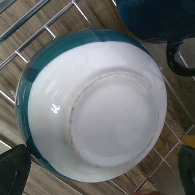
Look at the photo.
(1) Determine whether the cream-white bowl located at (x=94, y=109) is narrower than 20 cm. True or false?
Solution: True.
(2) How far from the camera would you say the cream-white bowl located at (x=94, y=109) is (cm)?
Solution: Roughly 8.1 cm from the viewpoint.
